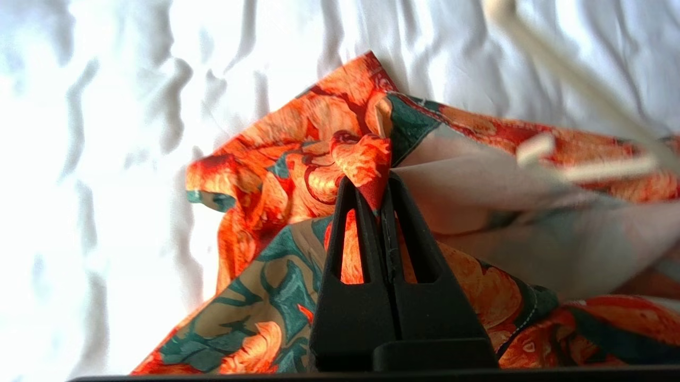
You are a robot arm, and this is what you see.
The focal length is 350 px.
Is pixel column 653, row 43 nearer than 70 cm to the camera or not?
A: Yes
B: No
A
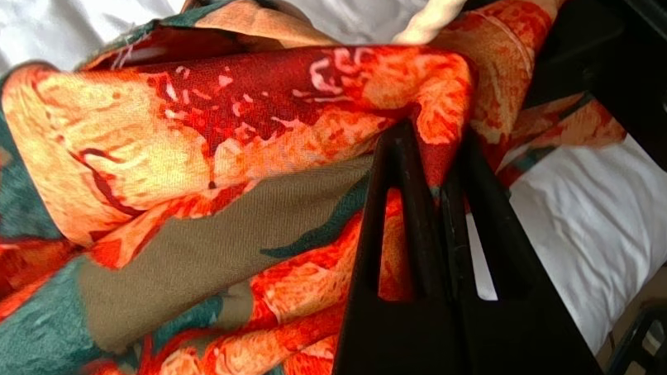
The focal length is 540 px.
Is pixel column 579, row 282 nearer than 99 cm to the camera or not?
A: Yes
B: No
A
